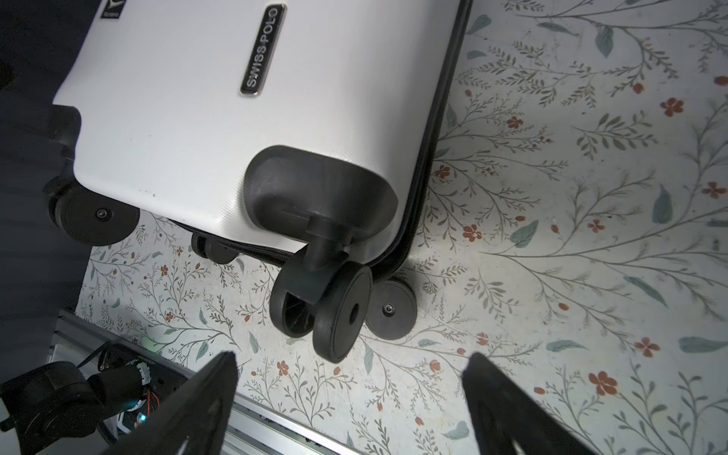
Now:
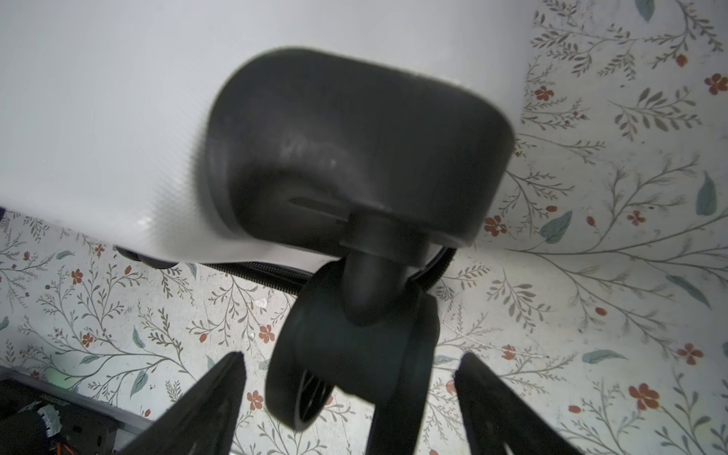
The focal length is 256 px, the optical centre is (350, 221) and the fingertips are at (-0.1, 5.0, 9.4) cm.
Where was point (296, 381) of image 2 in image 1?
[281, 298]
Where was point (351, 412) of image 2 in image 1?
[354, 382]
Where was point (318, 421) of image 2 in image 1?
[328, 387]
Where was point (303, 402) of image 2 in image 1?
[290, 320]
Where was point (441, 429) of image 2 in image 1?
[425, 400]
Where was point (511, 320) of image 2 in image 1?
[484, 311]
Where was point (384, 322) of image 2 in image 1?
[322, 269]
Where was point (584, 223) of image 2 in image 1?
[548, 231]
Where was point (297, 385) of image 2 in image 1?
[281, 300]
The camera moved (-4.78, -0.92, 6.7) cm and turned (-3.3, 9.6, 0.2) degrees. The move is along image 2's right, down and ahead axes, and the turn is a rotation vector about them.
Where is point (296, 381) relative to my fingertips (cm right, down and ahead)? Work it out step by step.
Match in image 1: (281, 298)
Lens distortion: small
Corrected for the turn = (281, 298) rotated by (3.3, -9.6, -0.2) degrees = (234, 287)
Shift in y = 287 - 381 = -94 px
Pixels from centre = 287 - 221 = 66 px
Depth = (focal length · move down - pixels from centre · move ahead) / shift = (256 · (-0.92) - 66 · 6.7) / (-94) = (-235.52 - 442.2) / (-94) = -677.72 / (-94) = 7.2 cm
Right of the camera ≈ -1.5 cm
Down from the camera ≈ 4.2 cm
Offset = (right, down, depth) - fingertips = (-1.5, 4.2, 7.2) - (-0.1, 5.0, 9.4) = (-1.4, -0.8, -2.2) cm
Between the fingers? maybe
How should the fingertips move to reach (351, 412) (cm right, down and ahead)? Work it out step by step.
Match in image 1: (354, 382)
Lens distortion: small
Corrected for the turn = (354, 382) rotated by (3.3, -9.6, -0.2) degrees = (312, 364)
Shift in y = 364 - 412 = -48 px
Pixels from centre = 364 - 221 = 143 px
Depth = (focal length · move down - pixels from centre · move ahead) / shift = (256 · (-0.92) - 143 · 6.7) / (-48) = (-235.52 - 958.1) / (-48) = -1193.62 / (-48) = 24.9 cm
Right of the camera ≈ 0.1 cm
Down from the camera ≈ 17.4 cm
Offset = (right, down, depth) - fingertips = (0.1, 17.4, 24.9) - (-0.1, 5.0, 9.4) = (0.2, 12.4, 15.5) cm
Between the fingers? no
